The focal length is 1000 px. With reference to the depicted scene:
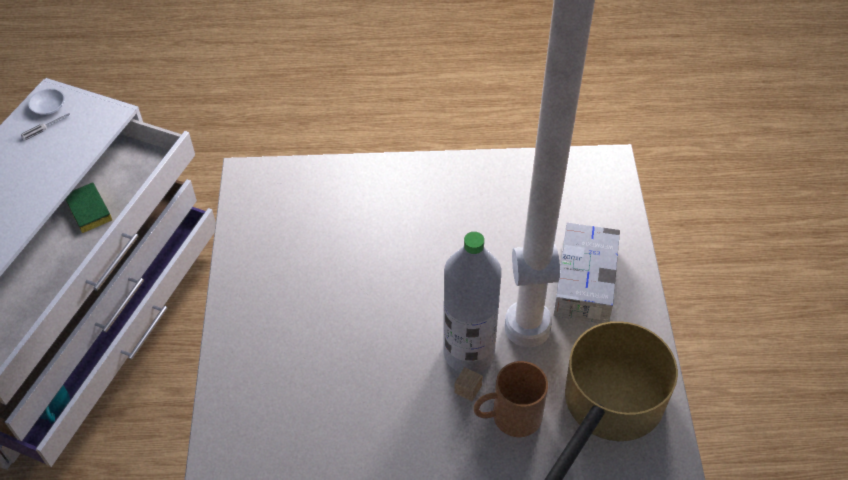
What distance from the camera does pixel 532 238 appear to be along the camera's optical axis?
149.8cm

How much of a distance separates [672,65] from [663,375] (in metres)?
1.815

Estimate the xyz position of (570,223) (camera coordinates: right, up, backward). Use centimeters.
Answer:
(26.4, 3.0, -180.2)

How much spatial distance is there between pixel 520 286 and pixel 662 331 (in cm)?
29.0

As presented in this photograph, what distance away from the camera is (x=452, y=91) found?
10.368 ft

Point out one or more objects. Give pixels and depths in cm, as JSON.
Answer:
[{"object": "bottle", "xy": [471, 305], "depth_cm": 152.0}, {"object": "mug", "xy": [518, 390], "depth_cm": 164.3}]

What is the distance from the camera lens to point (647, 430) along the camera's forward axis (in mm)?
1593

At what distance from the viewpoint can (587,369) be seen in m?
1.678

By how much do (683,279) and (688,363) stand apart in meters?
0.264

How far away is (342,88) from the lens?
317.4cm

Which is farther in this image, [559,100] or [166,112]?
[166,112]

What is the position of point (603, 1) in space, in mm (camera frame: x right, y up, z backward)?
(615, 818, -3424)

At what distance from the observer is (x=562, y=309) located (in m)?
1.728

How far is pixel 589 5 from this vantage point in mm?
1134

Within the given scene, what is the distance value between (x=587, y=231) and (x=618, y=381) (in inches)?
11.14

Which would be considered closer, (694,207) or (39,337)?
(39,337)

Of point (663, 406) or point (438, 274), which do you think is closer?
point (663, 406)

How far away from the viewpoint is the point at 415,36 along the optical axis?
332.4 cm
